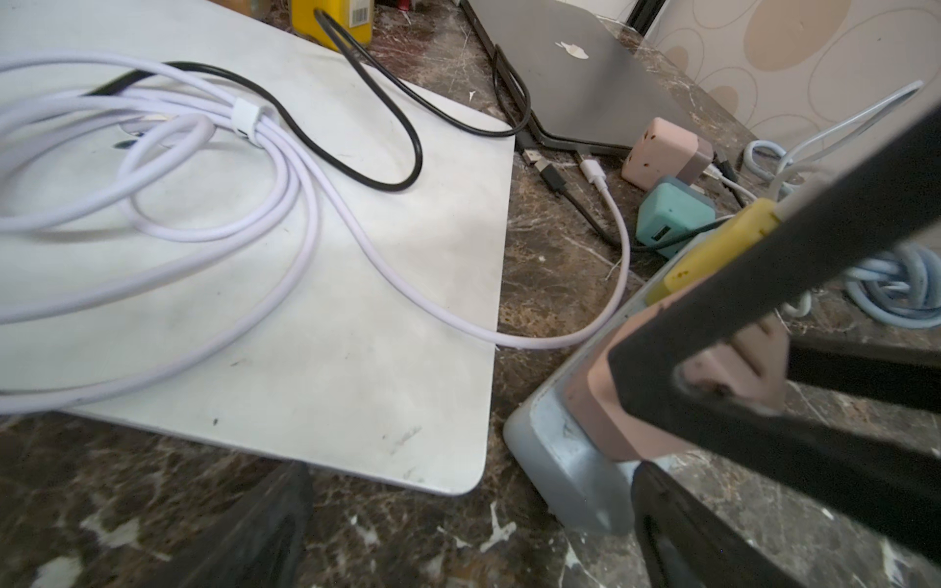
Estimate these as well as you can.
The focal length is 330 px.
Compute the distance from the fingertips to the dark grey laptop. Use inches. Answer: 12.6 in.
